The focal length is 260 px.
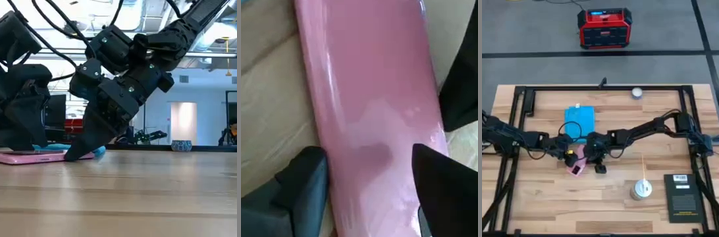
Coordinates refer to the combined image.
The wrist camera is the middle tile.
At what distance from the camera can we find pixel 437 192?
84mm

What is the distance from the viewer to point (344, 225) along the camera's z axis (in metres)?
0.098

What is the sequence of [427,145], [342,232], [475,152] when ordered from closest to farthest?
[342,232]
[427,145]
[475,152]

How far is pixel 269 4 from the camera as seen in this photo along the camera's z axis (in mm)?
92

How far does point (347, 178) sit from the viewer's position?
0.097 metres

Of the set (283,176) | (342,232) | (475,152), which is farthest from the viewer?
(475,152)

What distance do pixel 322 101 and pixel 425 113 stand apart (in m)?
0.050

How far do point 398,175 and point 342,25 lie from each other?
6.4 cm

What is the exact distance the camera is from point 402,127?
11.2 centimetres

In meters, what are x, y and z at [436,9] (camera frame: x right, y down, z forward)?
(0.043, -0.061, 0.146)

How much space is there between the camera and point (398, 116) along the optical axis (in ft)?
0.363

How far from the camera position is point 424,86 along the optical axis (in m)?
0.120

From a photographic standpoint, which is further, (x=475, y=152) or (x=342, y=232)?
(x=475, y=152)

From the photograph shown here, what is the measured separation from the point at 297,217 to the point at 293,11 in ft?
0.241

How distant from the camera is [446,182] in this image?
79mm

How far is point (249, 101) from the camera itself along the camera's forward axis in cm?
8.7

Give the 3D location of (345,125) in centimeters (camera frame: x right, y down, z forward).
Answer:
(-0.5, 0.3, 9.7)

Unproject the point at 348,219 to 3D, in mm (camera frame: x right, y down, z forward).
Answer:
(-4, 37, 98)

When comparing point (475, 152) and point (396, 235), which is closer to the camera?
point (396, 235)

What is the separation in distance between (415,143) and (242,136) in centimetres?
6.6

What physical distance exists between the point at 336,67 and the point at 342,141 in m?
0.028

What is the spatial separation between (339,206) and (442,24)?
113 mm
